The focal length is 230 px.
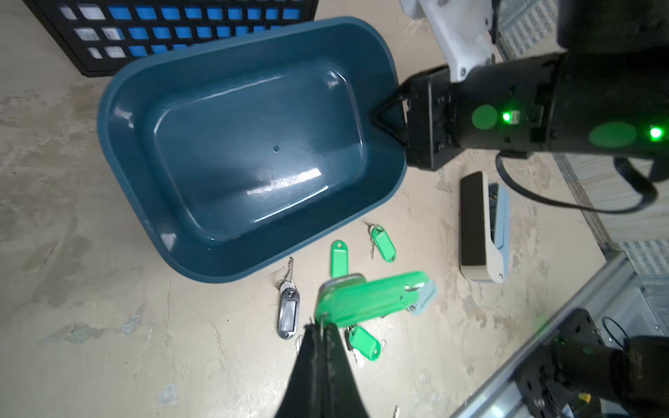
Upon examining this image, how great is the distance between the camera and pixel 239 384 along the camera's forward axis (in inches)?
8.99

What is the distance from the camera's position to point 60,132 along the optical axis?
232mm

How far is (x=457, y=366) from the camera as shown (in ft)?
1.008

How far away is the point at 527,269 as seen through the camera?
391 millimetres

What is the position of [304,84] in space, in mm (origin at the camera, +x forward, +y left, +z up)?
(246, 21, 117)

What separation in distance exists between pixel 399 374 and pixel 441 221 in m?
0.204

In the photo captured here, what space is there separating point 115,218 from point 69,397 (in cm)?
14.1

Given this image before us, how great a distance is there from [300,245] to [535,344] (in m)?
0.412

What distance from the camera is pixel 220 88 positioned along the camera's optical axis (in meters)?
0.212

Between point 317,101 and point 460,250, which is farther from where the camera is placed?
point 460,250

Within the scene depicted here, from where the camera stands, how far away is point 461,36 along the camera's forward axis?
0.159 m

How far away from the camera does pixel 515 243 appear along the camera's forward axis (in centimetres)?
39.6

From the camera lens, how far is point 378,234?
0.312 m

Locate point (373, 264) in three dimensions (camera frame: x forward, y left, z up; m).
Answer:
(0.303, -0.064, -0.074)

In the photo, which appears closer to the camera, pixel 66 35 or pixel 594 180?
pixel 66 35

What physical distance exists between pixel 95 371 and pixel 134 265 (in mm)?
83

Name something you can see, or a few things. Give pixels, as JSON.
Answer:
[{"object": "held green fob", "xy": [373, 297]}]

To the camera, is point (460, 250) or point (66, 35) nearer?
point (66, 35)
